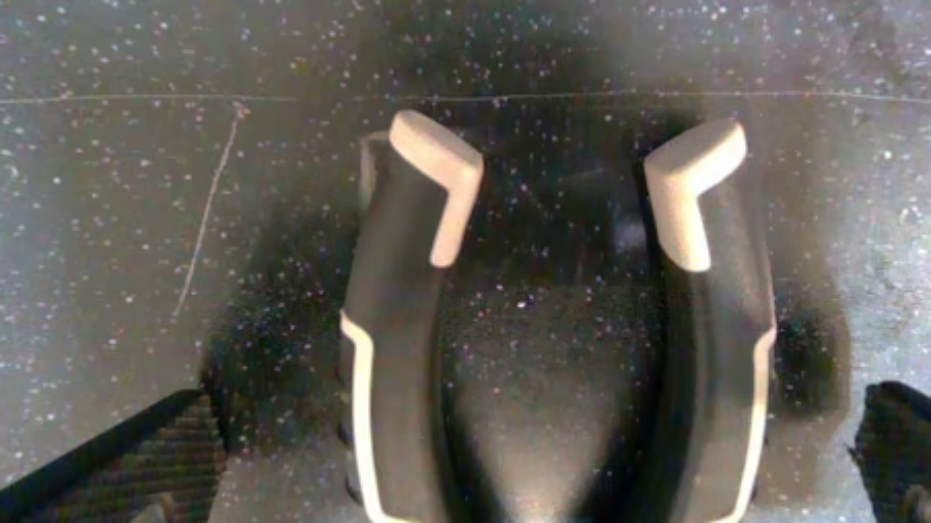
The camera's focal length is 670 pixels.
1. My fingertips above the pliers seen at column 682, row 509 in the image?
yes
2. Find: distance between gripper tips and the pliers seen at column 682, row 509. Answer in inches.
0.9 inches
